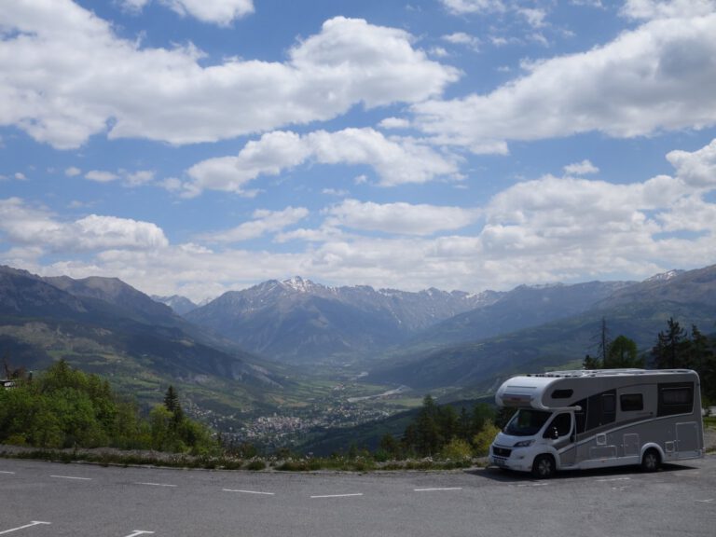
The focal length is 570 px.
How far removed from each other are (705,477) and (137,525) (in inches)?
914

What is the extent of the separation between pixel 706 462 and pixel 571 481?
34.2 feet

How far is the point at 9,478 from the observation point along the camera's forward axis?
23.5 meters

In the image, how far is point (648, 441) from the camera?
26.3 metres

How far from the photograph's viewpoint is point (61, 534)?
15.3 metres

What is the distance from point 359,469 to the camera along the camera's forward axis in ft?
85.8

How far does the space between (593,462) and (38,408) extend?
44289 millimetres

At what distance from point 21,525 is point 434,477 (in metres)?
15.4

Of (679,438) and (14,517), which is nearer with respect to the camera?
(14,517)

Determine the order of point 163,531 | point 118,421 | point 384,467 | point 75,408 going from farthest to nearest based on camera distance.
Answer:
point 118,421, point 75,408, point 384,467, point 163,531

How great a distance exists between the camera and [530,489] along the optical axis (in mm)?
22078

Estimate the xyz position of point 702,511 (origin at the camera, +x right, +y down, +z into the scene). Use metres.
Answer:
(11.36, 8.01, 18.84)

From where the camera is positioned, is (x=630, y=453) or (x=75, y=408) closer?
(x=630, y=453)

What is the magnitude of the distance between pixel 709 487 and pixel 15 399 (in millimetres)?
49683

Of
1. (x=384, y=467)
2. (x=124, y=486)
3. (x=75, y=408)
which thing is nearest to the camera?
(x=124, y=486)

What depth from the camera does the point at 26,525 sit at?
1622 centimetres

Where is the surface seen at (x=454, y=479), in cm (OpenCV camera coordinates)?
(408, 893, 2416)

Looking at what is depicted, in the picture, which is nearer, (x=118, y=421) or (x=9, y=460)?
(x=9, y=460)

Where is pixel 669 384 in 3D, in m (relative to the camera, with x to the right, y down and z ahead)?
(14.76, 5.50, 27.05)

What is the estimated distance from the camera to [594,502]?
65.7 feet

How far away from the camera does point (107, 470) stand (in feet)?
84.8

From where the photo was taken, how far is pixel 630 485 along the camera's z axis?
907 inches

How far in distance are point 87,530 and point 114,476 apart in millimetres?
9262
